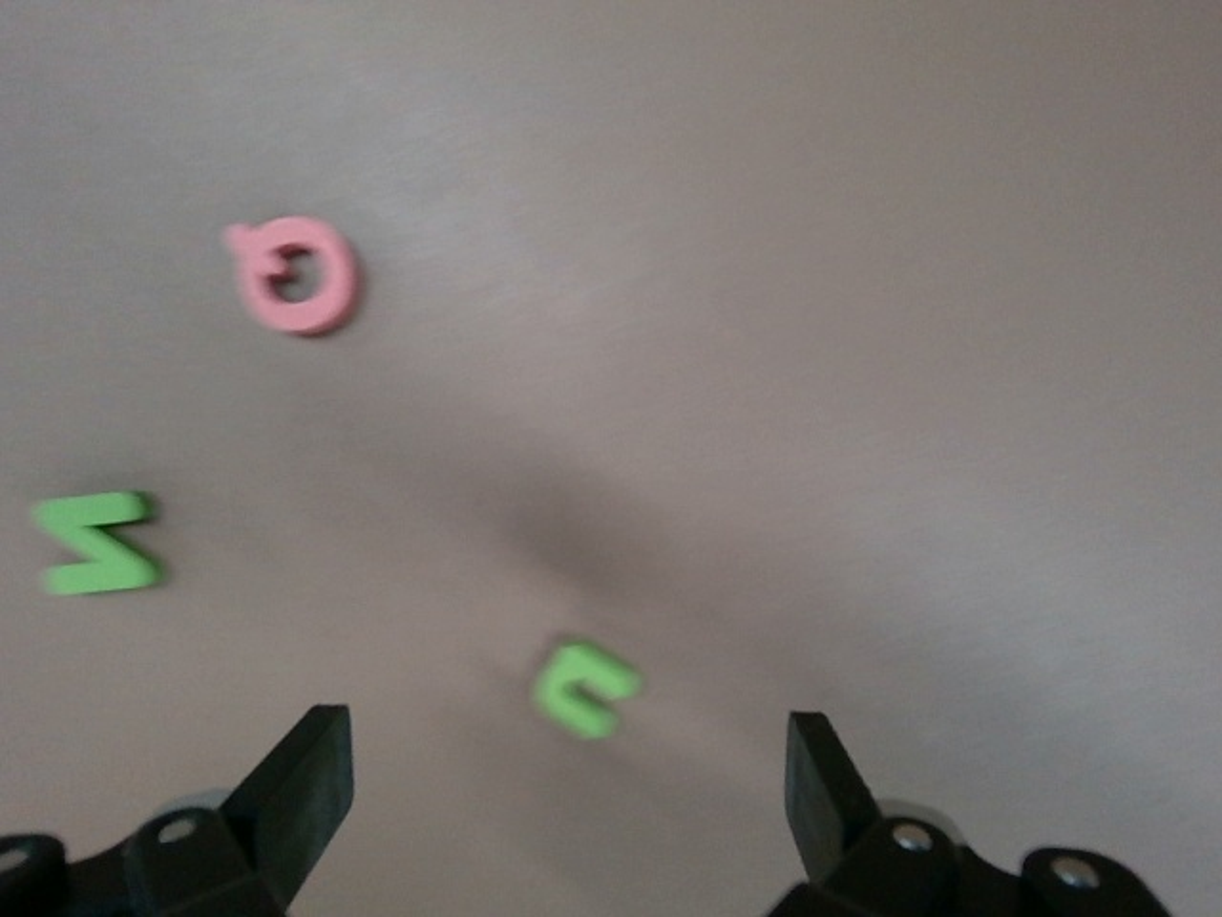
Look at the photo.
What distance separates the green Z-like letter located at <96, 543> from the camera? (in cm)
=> Approx. 22.4 cm
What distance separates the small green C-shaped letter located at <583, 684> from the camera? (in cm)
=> Approx. 22.9 cm
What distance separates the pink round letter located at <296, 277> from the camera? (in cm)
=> Approx. 22.2 cm
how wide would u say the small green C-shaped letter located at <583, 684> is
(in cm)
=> Approx. 2.4 cm
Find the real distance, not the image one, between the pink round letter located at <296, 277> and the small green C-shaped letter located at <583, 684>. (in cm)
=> Approx. 15.1 cm
